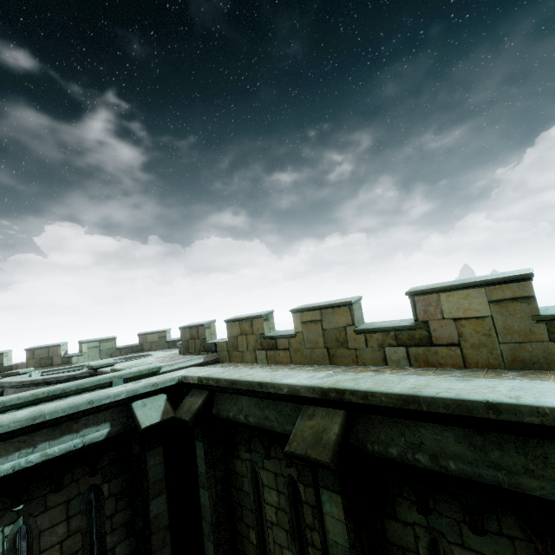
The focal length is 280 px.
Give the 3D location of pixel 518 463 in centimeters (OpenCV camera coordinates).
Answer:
(223, 173, 258)

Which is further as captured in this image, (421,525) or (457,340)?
(457,340)

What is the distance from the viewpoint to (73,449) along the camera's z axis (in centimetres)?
503

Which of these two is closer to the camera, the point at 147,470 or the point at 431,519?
the point at 431,519

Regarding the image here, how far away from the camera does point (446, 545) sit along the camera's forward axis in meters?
3.15

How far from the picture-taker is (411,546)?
3412 mm

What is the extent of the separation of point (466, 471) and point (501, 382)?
3.29 ft

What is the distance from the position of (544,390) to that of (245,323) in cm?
912

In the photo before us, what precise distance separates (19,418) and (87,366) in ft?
28.0

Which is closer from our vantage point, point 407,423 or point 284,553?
point 407,423

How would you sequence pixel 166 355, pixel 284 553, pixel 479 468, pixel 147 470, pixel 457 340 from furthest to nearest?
pixel 166 355, pixel 457 340, pixel 147 470, pixel 284 553, pixel 479 468

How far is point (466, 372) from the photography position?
5.66 m

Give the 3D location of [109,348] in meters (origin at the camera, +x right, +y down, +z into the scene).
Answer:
(-12.04, 5.07, 19.91)

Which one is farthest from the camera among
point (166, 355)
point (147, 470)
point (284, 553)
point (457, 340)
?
point (166, 355)

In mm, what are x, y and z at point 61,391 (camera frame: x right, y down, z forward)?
(-5829, 3072, 7477)

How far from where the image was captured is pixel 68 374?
1159cm

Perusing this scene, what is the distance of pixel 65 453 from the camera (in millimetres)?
5008

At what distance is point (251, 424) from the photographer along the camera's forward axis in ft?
16.6

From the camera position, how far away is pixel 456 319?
609cm

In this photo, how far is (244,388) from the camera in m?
5.01

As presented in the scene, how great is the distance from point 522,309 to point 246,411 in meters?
5.63

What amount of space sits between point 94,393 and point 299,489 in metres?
4.50

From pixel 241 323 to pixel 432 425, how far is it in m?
8.63
